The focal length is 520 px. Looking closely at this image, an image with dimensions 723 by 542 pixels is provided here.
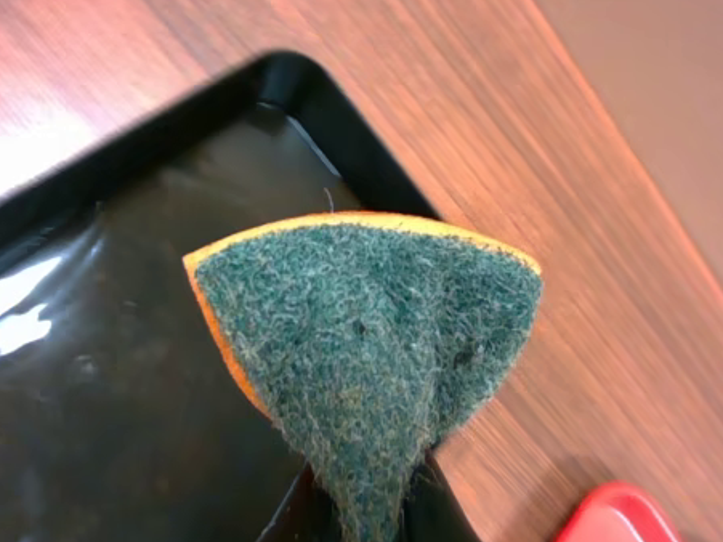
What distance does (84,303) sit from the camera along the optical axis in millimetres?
220

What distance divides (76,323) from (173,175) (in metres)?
0.08

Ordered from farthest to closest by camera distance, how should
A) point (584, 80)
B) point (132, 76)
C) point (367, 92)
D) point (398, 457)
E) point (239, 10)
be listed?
1. point (584, 80)
2. point (367, 92)
3. point (239, 10)
4. point (132, 76)
5. point (398, 457)

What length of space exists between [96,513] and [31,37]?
0.679ft

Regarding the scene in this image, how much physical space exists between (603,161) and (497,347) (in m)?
0.38

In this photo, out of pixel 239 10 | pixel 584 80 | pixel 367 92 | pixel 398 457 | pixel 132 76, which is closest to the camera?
pixel 398 457

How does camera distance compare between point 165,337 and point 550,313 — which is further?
point 550,313

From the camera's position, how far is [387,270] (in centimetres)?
7.9

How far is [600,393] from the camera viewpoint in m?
0.34

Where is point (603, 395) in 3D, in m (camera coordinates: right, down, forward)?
(0.163, 0.084, 0.345)

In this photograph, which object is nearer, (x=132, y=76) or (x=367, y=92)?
(x=132, y=76)

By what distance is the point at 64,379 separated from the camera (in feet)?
0.69

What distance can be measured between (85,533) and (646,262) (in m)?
0.40

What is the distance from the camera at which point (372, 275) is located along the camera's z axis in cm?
7.9

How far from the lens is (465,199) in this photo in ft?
1.08

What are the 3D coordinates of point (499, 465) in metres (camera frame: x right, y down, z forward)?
(0.079, 0.112, 0.296)

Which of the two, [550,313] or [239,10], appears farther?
[550,313]

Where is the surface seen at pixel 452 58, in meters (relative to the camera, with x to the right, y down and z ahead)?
(0.063, -0.145, 0.354)

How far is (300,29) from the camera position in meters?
0.30

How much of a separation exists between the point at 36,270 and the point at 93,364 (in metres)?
0.04

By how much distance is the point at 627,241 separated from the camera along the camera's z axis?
394 mm

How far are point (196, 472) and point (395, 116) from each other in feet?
0.74

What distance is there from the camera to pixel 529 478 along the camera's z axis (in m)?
0.30
